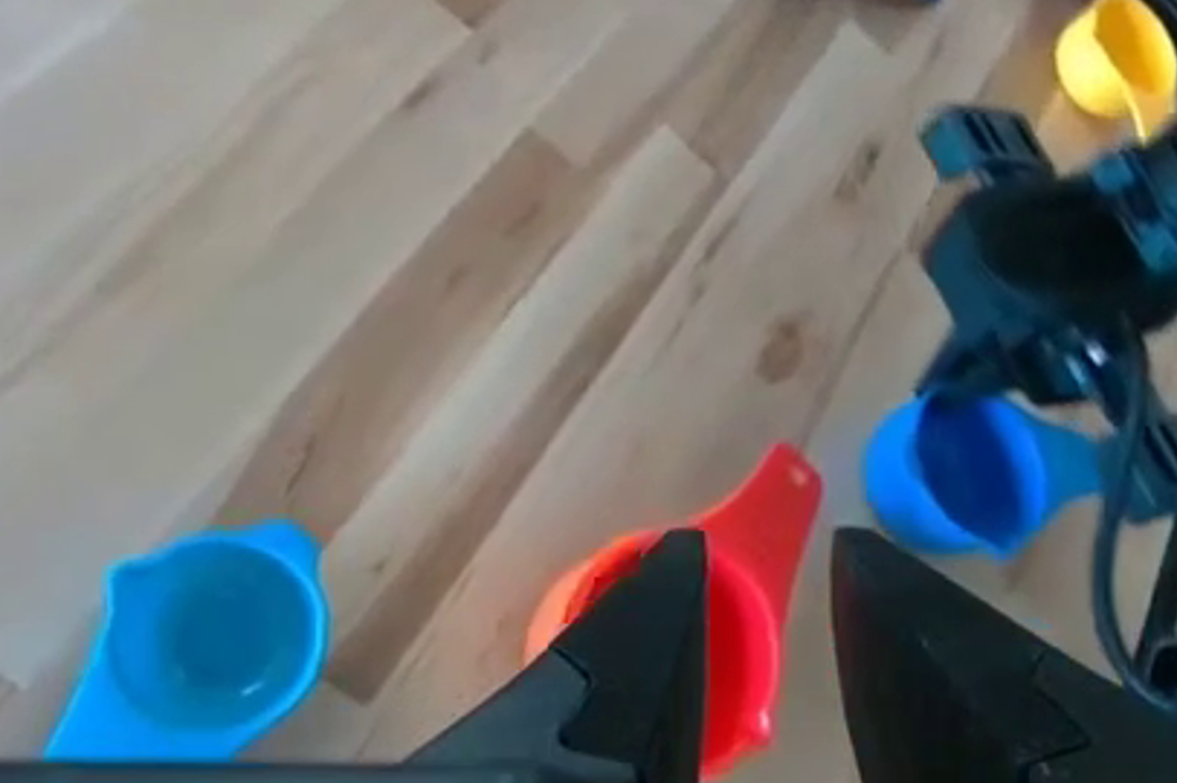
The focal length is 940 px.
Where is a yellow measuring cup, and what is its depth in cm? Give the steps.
Pixel: (1114, 50)
Edge pixels: (1083, 108), (1161, 25)
Apparent size = √((1161 - 1083)² + (108 - 25)²) = 114 px
Physical size ≈ 7.1 cm
Distance = focal length · physical size / apparent size = 940 · 7.1 / 114 = 58.5 cm
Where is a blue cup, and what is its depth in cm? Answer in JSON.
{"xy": [207, 659], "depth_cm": 30.1}
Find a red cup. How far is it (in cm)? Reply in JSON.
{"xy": [755, 529], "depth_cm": 33.4}
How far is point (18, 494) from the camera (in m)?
0.293
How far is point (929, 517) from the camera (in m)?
0.401
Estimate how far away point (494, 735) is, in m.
0.061
